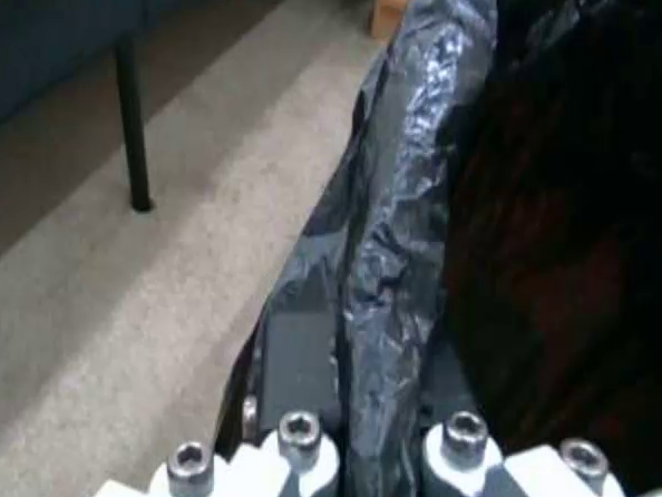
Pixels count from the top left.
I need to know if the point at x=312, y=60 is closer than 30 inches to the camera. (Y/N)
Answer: N
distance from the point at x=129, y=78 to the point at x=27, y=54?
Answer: 7.5 inches
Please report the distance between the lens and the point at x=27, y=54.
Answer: 18.0 inches
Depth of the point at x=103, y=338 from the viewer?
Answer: 22.4 inches
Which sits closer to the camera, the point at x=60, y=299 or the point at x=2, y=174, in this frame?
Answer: The point at x=60, y=299
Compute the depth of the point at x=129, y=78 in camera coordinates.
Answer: 25.4 inches
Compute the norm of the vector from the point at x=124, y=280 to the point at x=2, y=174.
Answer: 9.7 inches
